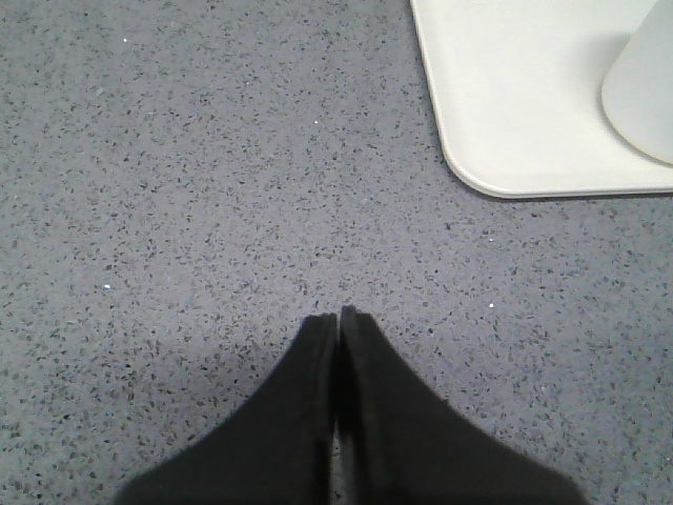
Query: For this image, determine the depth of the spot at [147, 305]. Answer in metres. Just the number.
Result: 0.245
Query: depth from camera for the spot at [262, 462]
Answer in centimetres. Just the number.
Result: 6.3
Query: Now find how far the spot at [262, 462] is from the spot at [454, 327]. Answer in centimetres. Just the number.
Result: 20.0
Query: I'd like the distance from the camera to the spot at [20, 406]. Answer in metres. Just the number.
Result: 0.220
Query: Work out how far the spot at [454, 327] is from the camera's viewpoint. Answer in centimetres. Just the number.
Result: 25.1
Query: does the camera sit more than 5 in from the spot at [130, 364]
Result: Yes.
